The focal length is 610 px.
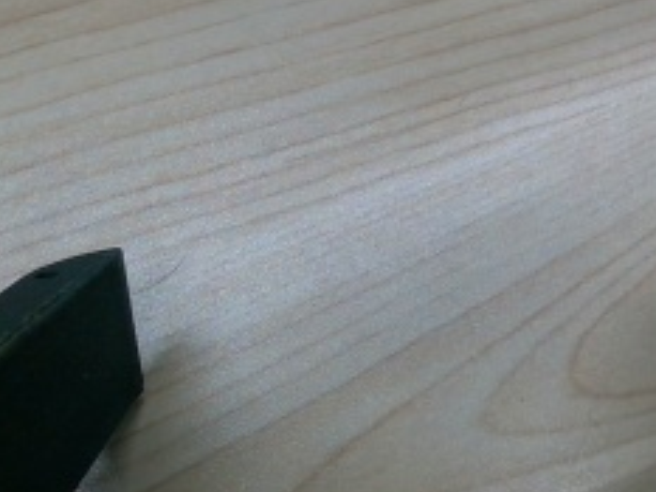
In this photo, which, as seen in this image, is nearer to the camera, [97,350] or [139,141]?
[97,350]

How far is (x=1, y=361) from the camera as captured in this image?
64 millimetres

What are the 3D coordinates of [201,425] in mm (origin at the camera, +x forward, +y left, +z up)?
(101, 21, -30)

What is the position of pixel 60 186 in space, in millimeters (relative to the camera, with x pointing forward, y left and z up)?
(124, 52, 11)

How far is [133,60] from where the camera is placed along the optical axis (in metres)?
0.138

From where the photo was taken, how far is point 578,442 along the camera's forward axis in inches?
3.76

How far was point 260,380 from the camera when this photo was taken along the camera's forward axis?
104mm

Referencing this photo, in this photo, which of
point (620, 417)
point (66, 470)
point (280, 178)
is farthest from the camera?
point (280, 178)

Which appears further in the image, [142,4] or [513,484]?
[142,4]

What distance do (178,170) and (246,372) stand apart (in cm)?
4.4

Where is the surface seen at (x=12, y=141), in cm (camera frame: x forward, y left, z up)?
(13.0, 6.4, 2.1)

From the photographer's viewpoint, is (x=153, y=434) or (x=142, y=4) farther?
(x=142, y=4)

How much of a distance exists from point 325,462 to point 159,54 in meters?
0.095

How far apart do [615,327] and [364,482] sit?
0.052m

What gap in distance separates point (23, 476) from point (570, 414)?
7.9 cm

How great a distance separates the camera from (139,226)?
0.390 feet

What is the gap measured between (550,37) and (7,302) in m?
0.120

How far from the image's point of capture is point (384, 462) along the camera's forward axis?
3.80 inches

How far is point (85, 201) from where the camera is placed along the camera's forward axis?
0.401 feet

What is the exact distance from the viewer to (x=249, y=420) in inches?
3.98

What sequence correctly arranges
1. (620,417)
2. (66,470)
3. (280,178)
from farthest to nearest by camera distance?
(280,178) → (620,417) → (66,470)

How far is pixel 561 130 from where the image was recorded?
124 mm

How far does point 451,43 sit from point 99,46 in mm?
78
